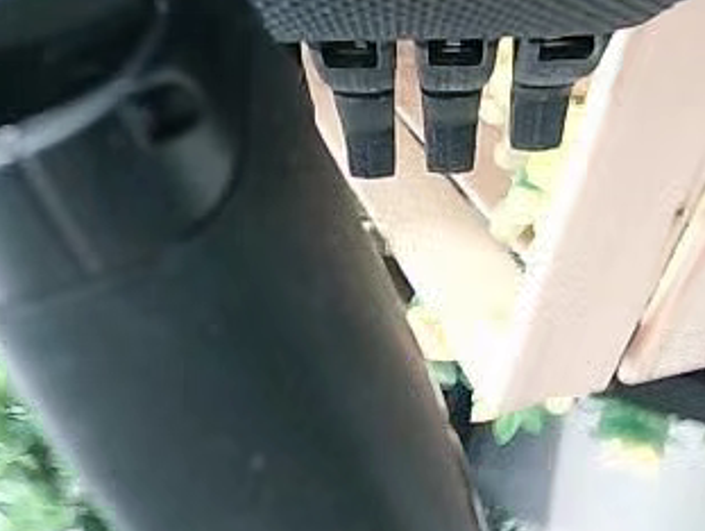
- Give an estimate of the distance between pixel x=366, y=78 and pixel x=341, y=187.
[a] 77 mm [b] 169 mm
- [a] 77 mm
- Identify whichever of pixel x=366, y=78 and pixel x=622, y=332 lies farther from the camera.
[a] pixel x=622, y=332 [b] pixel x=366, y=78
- [a] pixel x=622, y=332
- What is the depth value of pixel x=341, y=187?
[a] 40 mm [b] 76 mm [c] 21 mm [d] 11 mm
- [b] 76 mm
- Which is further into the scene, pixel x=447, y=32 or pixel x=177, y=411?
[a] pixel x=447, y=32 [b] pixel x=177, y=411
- [a] pixel x=447, y=32
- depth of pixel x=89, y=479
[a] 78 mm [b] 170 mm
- [a] 78 mm
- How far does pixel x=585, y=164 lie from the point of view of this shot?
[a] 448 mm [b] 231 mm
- [b] 231 mm
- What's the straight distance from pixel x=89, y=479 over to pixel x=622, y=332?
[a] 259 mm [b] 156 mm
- [a] 259 mm
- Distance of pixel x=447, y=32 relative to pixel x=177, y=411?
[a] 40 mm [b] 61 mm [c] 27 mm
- [b] 61 mm
